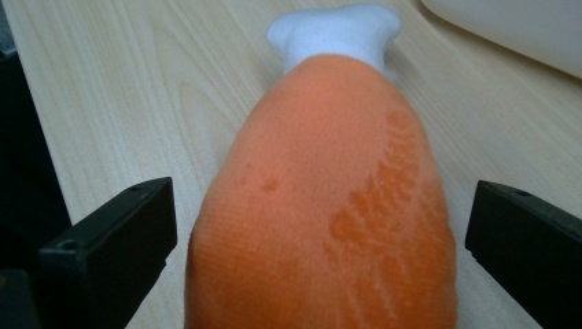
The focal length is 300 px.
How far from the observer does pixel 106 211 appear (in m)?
0.067

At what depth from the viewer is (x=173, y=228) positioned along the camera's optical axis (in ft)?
0.275

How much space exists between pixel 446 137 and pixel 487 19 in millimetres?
50

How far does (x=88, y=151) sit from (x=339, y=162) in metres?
0.121

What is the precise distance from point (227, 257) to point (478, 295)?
9.5cm

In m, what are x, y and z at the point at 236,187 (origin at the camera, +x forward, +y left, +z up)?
(0.071, 0.013, -0.005)

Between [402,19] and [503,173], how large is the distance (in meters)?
0.085

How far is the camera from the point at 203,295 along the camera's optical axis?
6.8cm

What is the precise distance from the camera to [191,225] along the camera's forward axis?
12.2 cm

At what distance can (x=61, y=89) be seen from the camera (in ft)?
0.485

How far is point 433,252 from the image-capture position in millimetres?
72

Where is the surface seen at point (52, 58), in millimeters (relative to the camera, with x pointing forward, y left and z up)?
(155, 124, 55)

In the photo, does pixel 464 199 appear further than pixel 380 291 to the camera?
Yes

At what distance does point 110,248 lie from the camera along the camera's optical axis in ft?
0.192

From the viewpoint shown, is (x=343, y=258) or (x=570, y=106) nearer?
(x=343, y=258)

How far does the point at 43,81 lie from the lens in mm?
150

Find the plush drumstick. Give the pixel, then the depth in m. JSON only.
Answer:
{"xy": [330, 206], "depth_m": 0.073}
